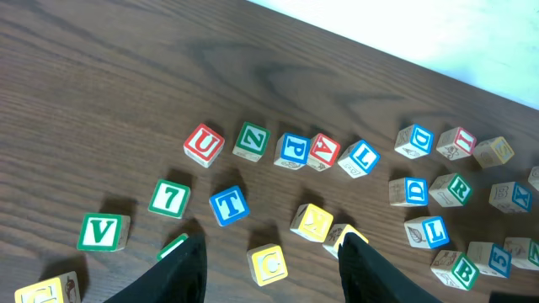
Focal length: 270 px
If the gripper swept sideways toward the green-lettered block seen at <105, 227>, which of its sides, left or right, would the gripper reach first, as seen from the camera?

right

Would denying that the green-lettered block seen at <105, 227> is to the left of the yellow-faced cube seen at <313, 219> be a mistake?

yes

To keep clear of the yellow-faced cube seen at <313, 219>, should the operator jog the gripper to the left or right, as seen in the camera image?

left

